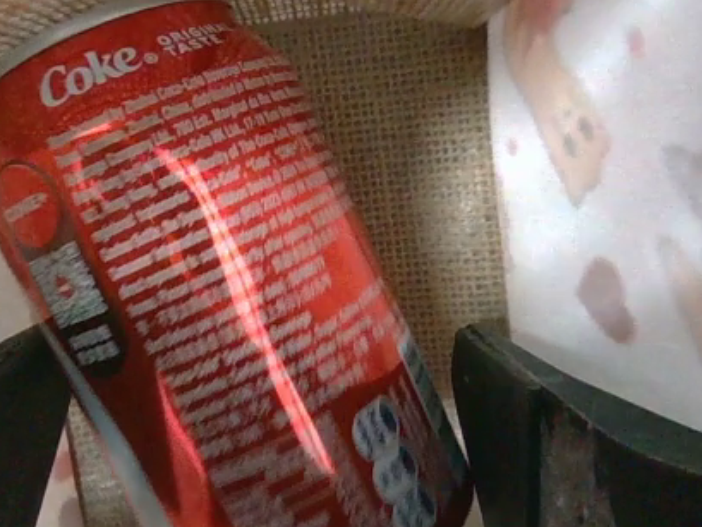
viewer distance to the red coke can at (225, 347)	4.1 inches
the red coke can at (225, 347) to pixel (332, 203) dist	1.3 inches
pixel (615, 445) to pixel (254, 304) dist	2.1 inches
